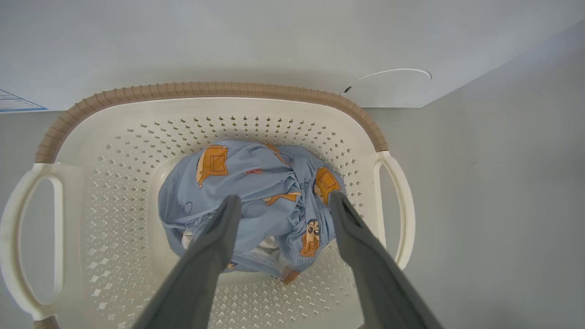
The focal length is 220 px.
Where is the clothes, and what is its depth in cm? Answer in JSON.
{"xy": [256, 178], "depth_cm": 25.2}
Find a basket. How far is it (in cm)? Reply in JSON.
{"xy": [205, 89], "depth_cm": 19.6}
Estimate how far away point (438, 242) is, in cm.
36.7
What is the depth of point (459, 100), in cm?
41.4
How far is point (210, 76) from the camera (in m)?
0.225
